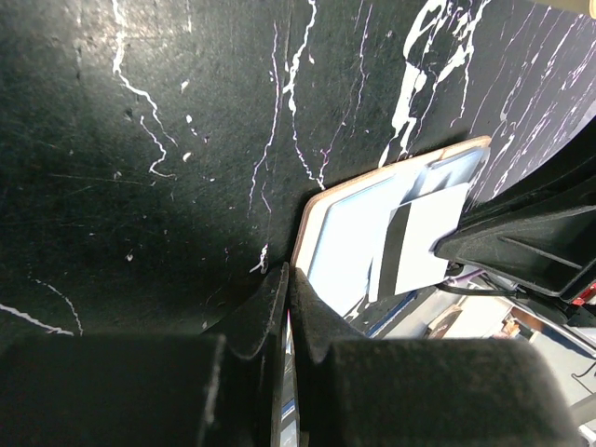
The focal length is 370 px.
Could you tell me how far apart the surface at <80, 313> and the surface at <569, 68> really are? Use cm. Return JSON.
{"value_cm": 38.0}
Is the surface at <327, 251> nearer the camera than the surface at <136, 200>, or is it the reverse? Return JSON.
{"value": "surface at <136, 200>"}
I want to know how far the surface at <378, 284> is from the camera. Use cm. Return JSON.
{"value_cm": 23.1}
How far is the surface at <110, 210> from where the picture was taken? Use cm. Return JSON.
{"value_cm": 7.9}
